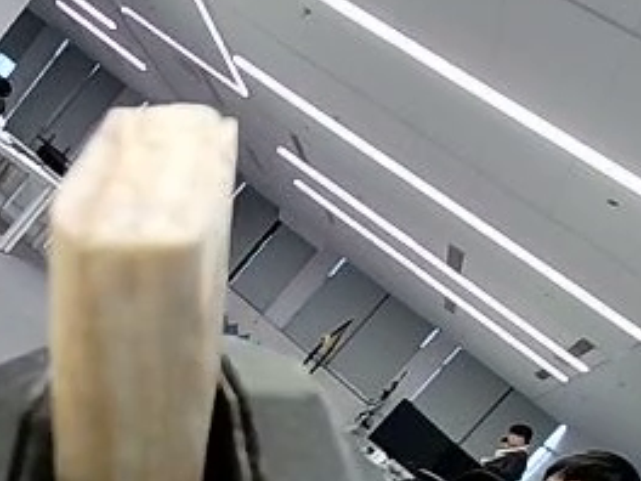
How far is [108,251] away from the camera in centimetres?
5.6

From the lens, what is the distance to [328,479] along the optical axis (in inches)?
2.40

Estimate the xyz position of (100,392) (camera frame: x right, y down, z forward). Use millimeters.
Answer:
(-18, 12, 58)

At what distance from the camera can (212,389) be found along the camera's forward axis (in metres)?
0.06

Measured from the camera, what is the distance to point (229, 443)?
6.5cm

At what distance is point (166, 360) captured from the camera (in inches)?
2.30

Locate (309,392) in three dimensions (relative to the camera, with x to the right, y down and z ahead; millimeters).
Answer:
(-1, 14, 70)

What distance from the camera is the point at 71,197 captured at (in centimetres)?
5.9

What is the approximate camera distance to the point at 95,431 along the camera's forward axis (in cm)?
5.9

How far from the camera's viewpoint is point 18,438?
0.06m

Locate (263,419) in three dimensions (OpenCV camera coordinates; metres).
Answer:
(-0.005, 0.016, 0.065)

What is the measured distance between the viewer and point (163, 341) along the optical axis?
5.8cm
